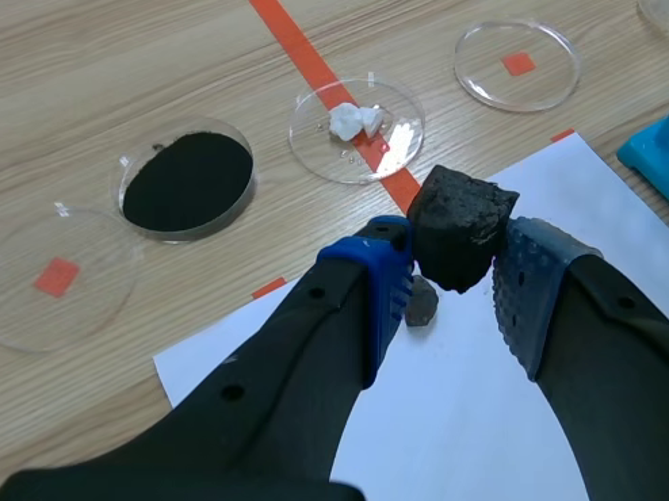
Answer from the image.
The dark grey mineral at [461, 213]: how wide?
2.6 centimetres
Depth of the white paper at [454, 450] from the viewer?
25.9 centimetres
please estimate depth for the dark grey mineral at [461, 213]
14.3 centimetres
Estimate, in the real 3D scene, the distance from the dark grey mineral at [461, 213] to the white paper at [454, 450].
16.0 centimetres
